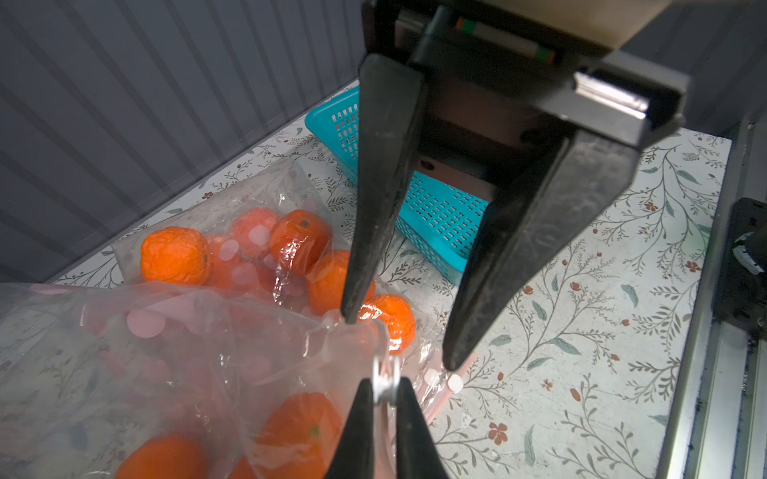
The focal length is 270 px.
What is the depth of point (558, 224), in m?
0.08
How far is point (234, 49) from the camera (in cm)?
48.9
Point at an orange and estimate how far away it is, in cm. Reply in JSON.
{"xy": [174, 250], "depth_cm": 26.4}
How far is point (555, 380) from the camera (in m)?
0.28
